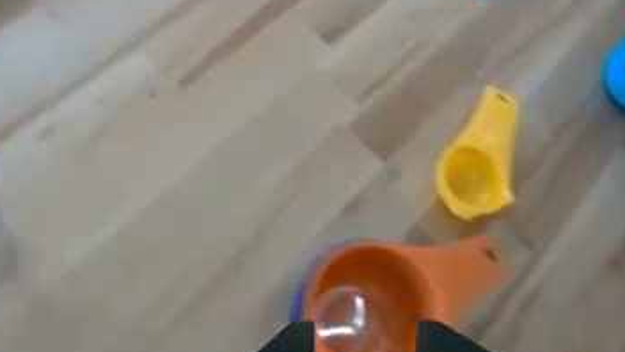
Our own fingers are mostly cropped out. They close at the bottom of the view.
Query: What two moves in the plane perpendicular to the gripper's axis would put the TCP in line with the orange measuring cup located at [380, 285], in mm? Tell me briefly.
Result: Go 27 millimetres to the right and 90 millimetres down.
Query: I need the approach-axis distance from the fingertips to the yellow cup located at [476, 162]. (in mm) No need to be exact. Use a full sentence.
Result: Along where the gripper points, the separation between its tips and the yellow cup located at [476, 162] is 320 millimetres.
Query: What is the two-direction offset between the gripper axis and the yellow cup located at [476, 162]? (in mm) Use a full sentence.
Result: The gripper should go 103 millimetres to the right and 29 millimetres down.
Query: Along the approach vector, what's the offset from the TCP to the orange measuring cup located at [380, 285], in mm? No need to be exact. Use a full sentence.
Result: The forward offset of the orange measuring cup located at [380, 285] from the gripper's fingertips along the approach axis is 236 millimetres.
